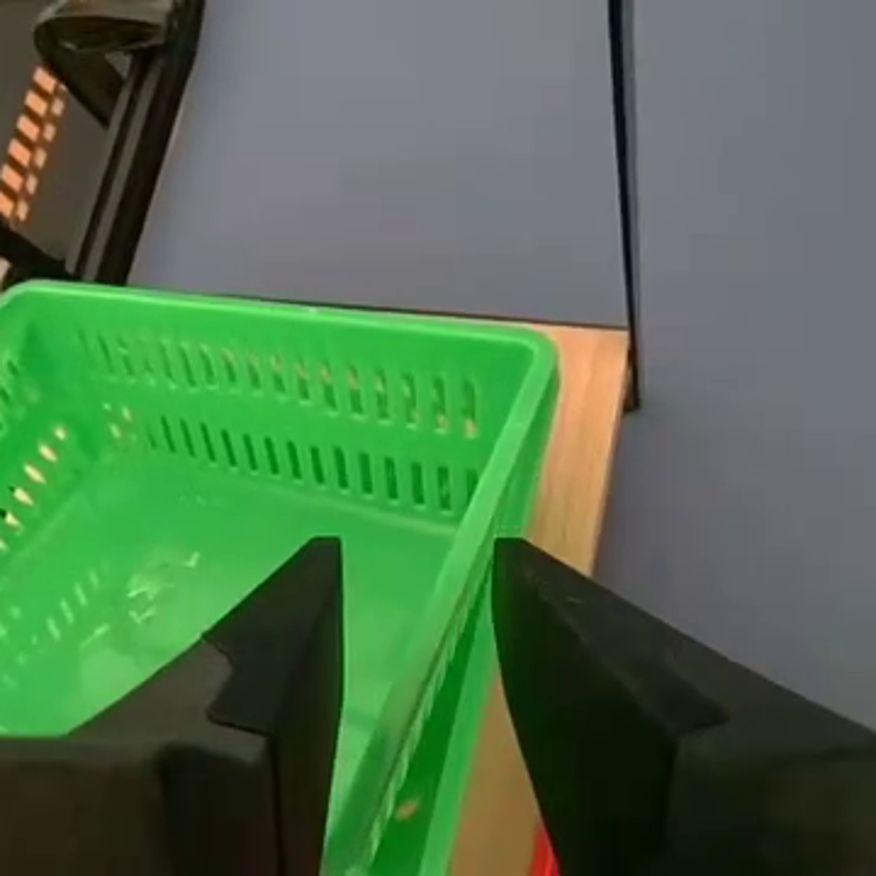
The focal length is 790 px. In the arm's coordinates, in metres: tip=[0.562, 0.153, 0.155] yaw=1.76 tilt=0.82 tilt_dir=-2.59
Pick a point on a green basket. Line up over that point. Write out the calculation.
Green basket: at (132, 521)
Where the gripper would land: (552, 689)
Gap right in the picture ≈ -0.100 m
Gap up in the picture ≈ 0.041 m
Picture right, in the arm's axes = (cos(yaw), sin(yaw)) = (cos(1.76), sin(1.76)) = (-0.188, 0.982)
Picture up, in the arm's axes = (-sin(yaw), cos(yaw)) = (-0.982, -0.188)
Move = gap right · picture right + gap up · picture up = -0.100 · (-0.188, 0.982) + 0.041 · (-0.982, -0.188) = (-0.021, -0.106) m
Goal = tip + move = (0.562, 0.153) + (-0.021, -0.106) = (0.541, 0.047) m
Distance to move = √((-0.021)² + (-0.106)²) = 0.108 m
Lined up already (within 0.02 m)? 0.108 ≥ 0.02, so no
